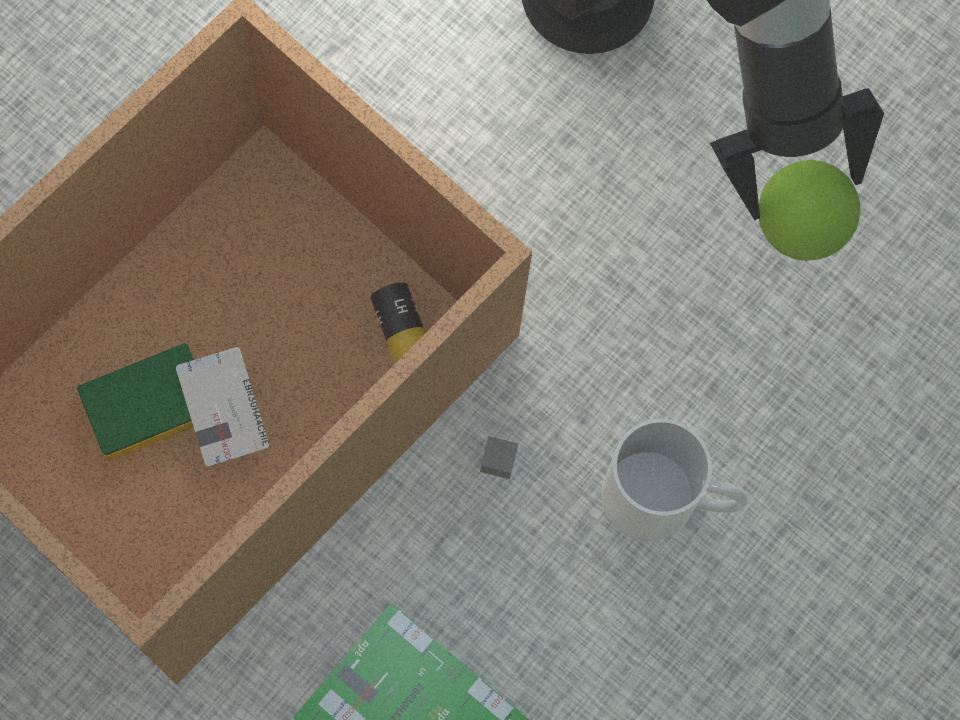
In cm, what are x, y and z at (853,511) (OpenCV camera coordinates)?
(30.7, 12.4, 168.1)

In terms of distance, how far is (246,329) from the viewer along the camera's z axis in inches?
67.14

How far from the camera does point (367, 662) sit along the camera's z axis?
1.611 metres

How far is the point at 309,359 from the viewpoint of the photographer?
1.700 meters

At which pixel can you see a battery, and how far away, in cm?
(397, 318), 167.7 cm

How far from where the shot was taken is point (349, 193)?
171.5 centimetres

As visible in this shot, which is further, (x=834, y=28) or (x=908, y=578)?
(x=834, y=28)

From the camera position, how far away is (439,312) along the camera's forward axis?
5.623ft

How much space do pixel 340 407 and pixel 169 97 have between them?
301 mm

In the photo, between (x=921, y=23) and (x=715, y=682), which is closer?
(x=715, y=682)

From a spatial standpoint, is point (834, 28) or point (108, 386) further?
point (834, 28)

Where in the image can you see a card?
(222,406)

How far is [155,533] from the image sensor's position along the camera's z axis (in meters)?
1.657

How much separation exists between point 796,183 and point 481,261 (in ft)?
0.810

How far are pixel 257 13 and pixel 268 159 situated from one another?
0.721 feet

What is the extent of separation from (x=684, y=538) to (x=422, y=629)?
0.229m

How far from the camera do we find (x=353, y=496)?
1.644 metres

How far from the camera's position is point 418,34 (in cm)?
178.5

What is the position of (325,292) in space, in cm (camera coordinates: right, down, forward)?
(-13.0, -5.7, 171.6)
